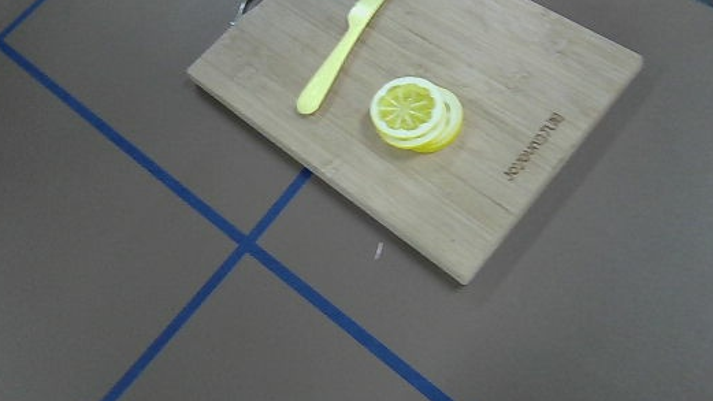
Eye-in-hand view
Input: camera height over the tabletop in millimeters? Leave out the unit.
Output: 465
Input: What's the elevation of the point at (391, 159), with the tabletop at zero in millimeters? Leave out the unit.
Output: 15
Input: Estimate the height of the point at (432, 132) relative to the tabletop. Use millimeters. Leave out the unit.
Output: 32
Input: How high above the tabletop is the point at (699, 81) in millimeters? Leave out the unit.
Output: 0
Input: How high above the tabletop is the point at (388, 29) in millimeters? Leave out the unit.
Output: 16
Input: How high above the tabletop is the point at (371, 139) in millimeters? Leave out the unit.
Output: 15
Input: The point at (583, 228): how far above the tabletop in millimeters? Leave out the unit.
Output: 0
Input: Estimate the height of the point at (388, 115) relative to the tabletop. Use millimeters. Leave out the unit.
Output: 34
